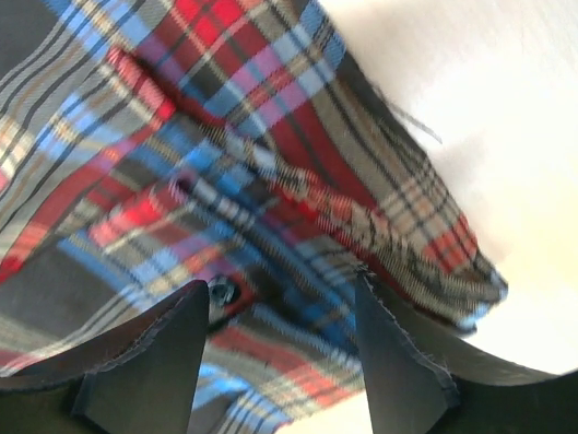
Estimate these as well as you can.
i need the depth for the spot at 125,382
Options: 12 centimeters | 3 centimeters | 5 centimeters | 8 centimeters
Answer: 8 centimeters
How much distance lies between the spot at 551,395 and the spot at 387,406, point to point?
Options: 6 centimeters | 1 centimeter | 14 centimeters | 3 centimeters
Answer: 6 centimeters
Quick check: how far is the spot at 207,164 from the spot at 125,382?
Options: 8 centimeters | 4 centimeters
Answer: 8 centimeters
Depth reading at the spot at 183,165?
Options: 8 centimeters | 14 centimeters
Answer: 14 centimeters
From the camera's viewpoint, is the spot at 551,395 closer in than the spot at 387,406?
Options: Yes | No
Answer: Yes
